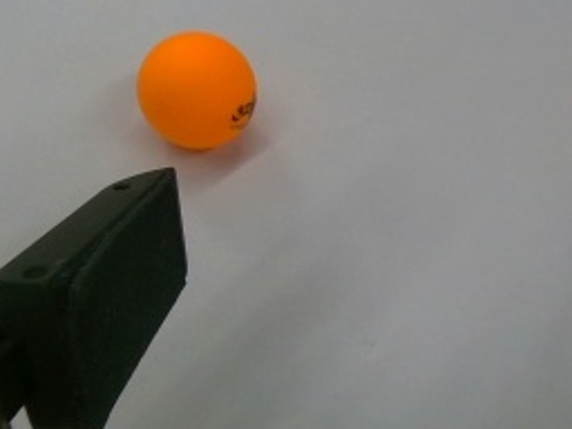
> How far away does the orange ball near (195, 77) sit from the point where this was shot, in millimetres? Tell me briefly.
From the viewpoint of this photo, the orange ball near (195, 77) is 156 millimetres away.
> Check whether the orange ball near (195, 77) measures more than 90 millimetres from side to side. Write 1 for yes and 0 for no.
0
